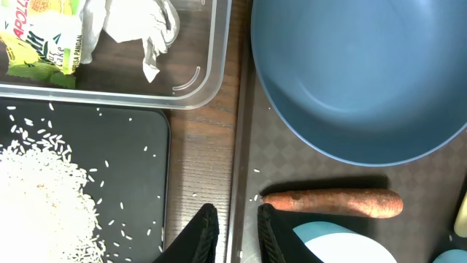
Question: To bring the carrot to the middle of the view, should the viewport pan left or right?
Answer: right

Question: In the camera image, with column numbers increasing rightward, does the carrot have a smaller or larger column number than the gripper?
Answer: larger

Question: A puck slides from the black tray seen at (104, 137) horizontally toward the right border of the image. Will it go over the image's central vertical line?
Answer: yes

